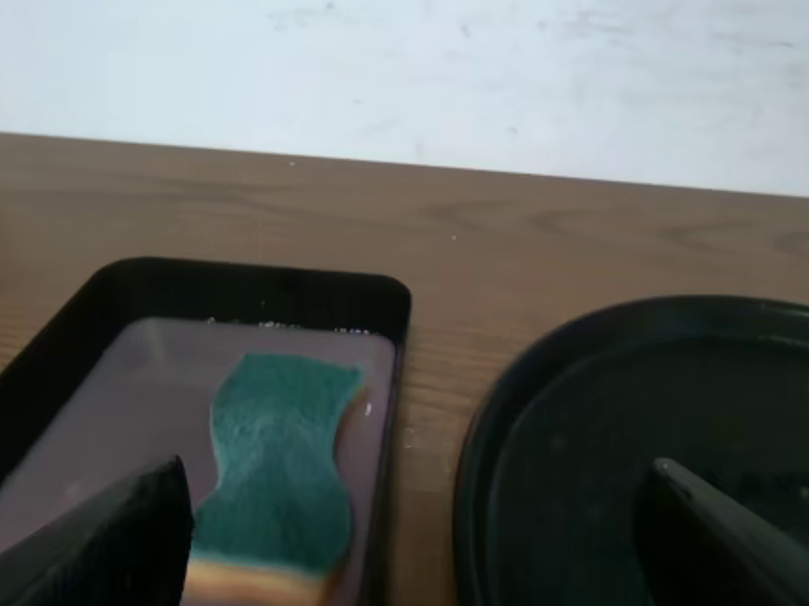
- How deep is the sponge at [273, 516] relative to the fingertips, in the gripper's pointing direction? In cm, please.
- 10.3 centimetres.
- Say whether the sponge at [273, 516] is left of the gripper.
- Yes.
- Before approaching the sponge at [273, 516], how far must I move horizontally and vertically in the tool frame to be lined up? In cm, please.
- Left: 5.5 centimetres and down: 11.9 centimetres.
